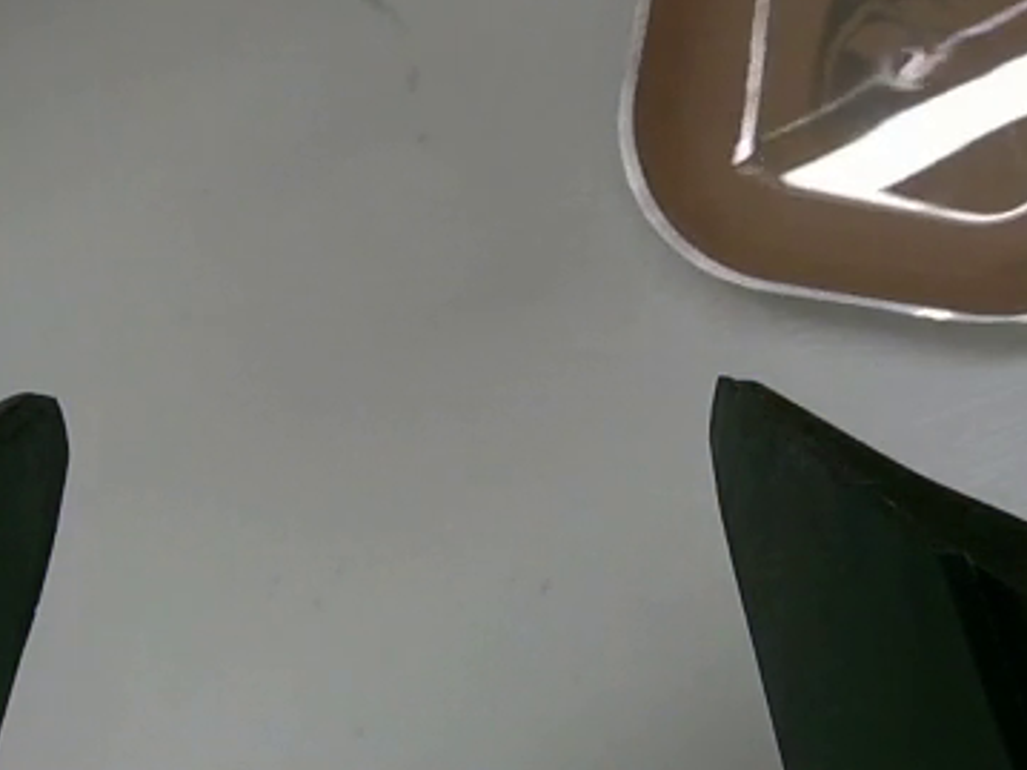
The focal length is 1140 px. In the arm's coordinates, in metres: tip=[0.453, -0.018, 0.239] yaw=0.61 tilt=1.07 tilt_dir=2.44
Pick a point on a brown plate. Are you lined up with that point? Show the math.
Brown plate: at (931, 72)
Spot straight below the gripper: (722, 415)
Offset right in the picture ≈ 0.064 m
Offset up in the picture ≈ 0.095 m
Picture right, in the arm's axes = (cos(yaw), sin(yaw)) = (cos(0.61), sin(0.61)) = (0.820, 0.573)
Picture up, in the arm's axes = (-sin(yaw), cos(yaw)) = (-0.573, 0.820)
Move = offset right · picture right + offset up · picture up = 0.064 · (0.820, 0.573) + 0.095 · (-0.573, 0.820) = (-0.002, 0.115) m
Target = tip + move = (0.453, -0.018) + (-0.002, 0.115) = (0.451, 0.097) m
Length of the move = √((-0.002)² + 0.115²) = 0.115 m
Lined up (within 0.02 m)? 0.115 ≥ 0.02, so no
